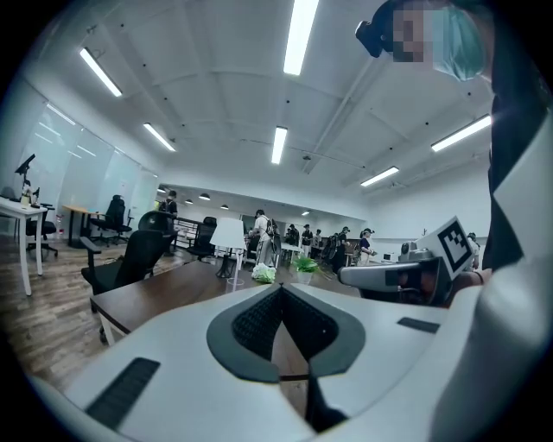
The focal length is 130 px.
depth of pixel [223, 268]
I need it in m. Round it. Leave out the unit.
0.76

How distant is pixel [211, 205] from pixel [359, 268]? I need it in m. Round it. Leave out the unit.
5.99

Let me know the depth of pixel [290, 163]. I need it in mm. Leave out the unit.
4286

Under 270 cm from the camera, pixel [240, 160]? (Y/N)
N

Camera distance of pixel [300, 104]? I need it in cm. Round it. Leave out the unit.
216

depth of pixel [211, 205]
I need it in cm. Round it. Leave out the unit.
527

